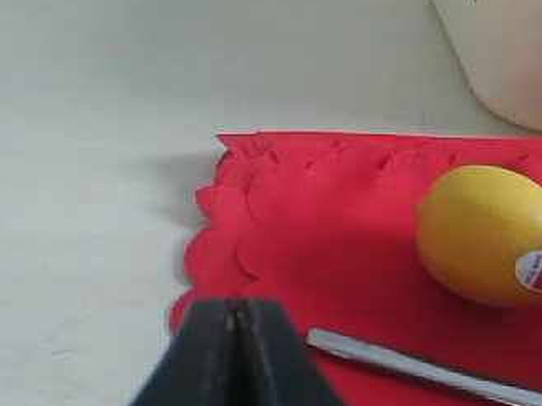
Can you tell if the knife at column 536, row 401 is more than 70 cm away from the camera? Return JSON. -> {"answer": false}
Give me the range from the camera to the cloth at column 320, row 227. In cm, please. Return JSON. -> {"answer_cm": 40.0}
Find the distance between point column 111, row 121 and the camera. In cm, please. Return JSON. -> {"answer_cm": 47.6}
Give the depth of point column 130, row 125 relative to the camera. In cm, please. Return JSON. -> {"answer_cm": 47.6}
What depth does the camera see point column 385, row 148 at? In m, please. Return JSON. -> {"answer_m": 0.453}
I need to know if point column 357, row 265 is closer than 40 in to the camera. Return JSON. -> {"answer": true}
